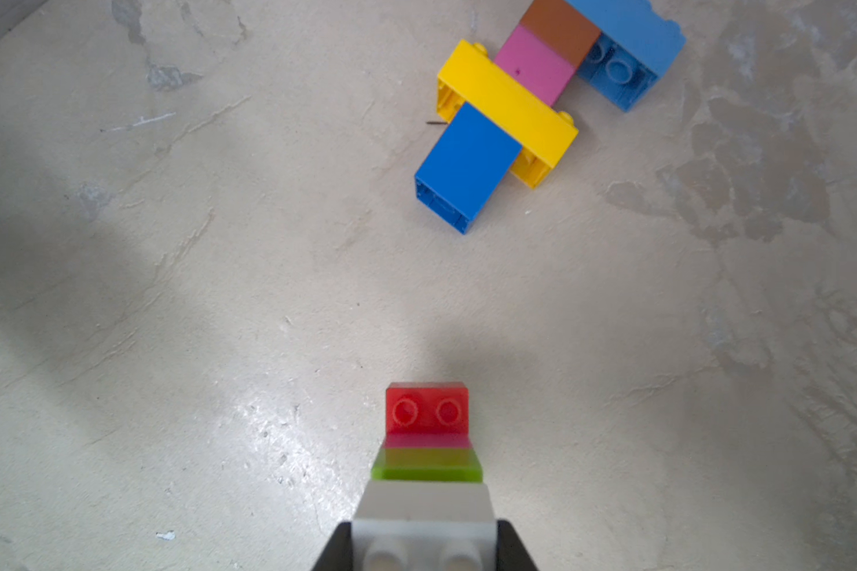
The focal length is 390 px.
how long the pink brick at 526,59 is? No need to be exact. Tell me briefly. Approximately 31 millimetres.
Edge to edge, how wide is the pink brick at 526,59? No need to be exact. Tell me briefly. About 19 millimetres.
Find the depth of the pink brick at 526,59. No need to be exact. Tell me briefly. Depth: 170 millimetres.
